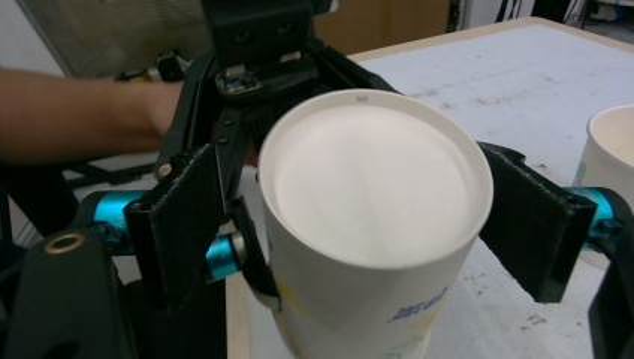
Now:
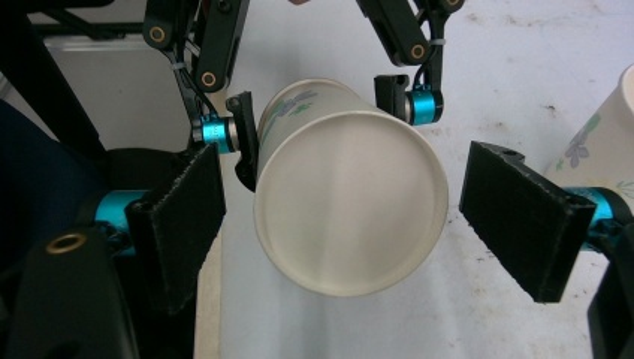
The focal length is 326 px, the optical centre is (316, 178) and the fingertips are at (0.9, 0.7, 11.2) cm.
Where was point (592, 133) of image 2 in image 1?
[584, 180]
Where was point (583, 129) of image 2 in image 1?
[576, 178]
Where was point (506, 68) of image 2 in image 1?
[489, 140]
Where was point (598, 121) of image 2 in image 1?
[585, 168]
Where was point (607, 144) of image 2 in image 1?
[600, 183]
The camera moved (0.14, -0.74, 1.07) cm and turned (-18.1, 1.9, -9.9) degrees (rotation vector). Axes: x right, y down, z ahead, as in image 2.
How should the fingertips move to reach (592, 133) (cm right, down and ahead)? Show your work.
Match in image 1: (584, 180)
Lens distortion: small
With the camera's turn undone = (584, 180) rotated by (18.1, -1.9, 9.9) degrees = (578, 122)
Parallax in x = 578 - 592 = -14 px
Pixels from centre = 578 - 316 = 262 px
Depth = (focal length * move right - pixels from centre * move ahead) / parallax = (326 * 0.14 - 262 * 1.07) / (-14) = (45.64 - 280.34) / (-14) = -234.7 / (-14) = 16.8 cm
Right of the camera: about 14.4 cm
Down from the camera: about -2.3 cm
From the fingertips = (right, down, depth) - fingertips = (14.4, -2.3, 16.8) - (0.9, 0.7, 11.2) = (13.5, -3.0, 5.6) cm
Between the fingers? no
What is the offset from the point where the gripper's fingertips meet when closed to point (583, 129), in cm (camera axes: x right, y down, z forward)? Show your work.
Match in image 1: (576, 178)
Lens distortion: small
With the camera's turn undone = (576, 178) rotated by (18.1, -1.9, 9.9) degrees = (571, 119)
Parallax in x = 571 - 583 = -12 px
Pixels from centre = 571 - 316 = 255 px
Depth = (focal length * move right - pixels from centre * move ahead) / parallax = (326 * 0.14 - 255 * 1.07) / (-12) = (45.64 - 272.85) / (-12) = -227.21 / (-12) = 18.9 cm
Right of the camera = (x - centre x) * depth / focal length = (583 - 316) * 18.9 / 326 = 15.5 cm
Down from the camera = (y - centre y) * depth / focal length = (129 - 178) * 18.9 / 326 = -2.8 cm
From the fingertips = (right, down, depth) - fingertips = (15.5, -2.8, 18.9) - (0.9, 0.7, 11.2) = (14.6, -3.5, 7.7) cm
Between the fingers? no
